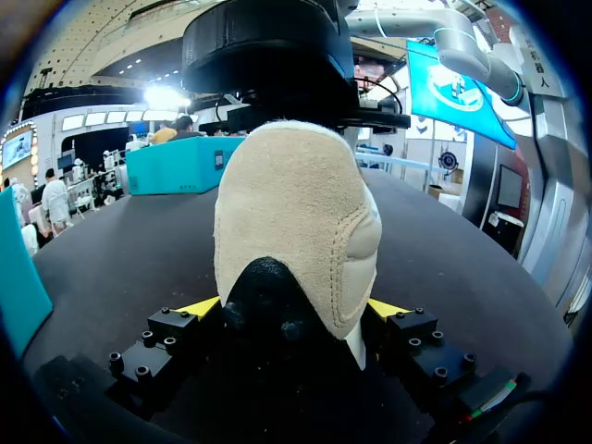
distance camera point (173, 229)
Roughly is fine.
approximately 25 cm
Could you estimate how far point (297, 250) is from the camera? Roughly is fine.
approximately 6 cm
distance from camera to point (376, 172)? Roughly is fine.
approximately 84 cm
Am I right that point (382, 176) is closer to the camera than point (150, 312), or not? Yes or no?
no
